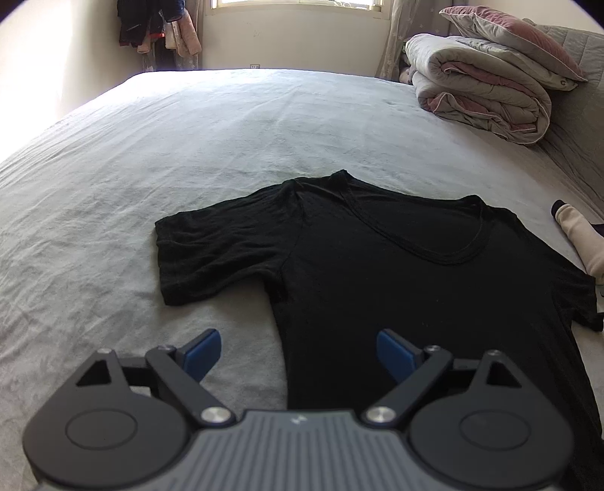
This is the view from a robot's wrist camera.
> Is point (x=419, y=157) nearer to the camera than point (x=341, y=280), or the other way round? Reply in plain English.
Of point (x=341, y=280) and point (x=419, y=157), nearest the camera position is point (x=341, y=280).
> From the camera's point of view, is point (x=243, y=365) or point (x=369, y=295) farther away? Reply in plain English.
Of point (x=369, y=295) and point (x=243, y=365), the one sitting further away is point (x=369, y=295).
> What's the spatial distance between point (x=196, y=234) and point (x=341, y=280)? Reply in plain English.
The distance separating point (x=196, y=234) and point (x=341, y=280) is roughly 6.2 inches.
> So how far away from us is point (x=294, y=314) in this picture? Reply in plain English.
From the look of it, point (x=294, y=314) is 8.8 inches from the camera.
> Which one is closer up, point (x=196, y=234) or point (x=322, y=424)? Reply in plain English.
Of point (x=322, y=424) and point (x=196, y=234), the one nearer the lens is point (x=322, y=424).
